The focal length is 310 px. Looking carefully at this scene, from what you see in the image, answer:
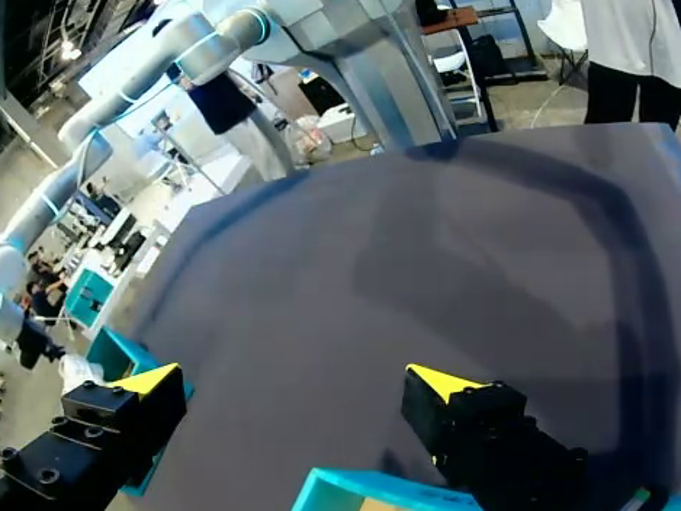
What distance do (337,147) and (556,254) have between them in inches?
95.12

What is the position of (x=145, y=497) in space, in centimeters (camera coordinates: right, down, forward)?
(-37.4, 51.0, 38.7)

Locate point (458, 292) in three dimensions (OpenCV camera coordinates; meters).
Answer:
(0.170, 0.052, 0.418)

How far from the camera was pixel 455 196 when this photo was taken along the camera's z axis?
1.735ft

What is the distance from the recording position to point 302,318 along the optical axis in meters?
0.527

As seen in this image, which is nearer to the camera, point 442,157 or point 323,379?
point 323,379

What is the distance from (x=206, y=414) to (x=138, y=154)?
3951 mm

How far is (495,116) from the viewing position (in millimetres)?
1797

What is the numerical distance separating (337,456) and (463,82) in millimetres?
2783

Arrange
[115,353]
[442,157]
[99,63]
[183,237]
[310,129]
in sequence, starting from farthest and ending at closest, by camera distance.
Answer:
[310,129] → [99,63] → [183,237] → [115,353] → [442,157]

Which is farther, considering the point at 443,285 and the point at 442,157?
the point at 442,157

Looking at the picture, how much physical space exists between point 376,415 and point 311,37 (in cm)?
81.8

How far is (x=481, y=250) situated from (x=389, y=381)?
0.770 ft

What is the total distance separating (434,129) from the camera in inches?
38.66

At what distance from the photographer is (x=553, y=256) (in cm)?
36.6

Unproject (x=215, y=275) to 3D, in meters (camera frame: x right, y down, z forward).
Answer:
(-0.330, 0.053, 0.768)

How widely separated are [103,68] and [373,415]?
237.9 centimetres

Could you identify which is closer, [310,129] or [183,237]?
[183,237]

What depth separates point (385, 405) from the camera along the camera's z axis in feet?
1.195

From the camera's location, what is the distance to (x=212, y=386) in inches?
20.47

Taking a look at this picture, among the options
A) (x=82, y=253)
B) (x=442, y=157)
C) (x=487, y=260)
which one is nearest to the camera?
(x=487, y=260)

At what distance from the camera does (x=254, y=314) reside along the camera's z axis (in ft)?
1.948

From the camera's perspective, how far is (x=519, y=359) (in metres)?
0.316
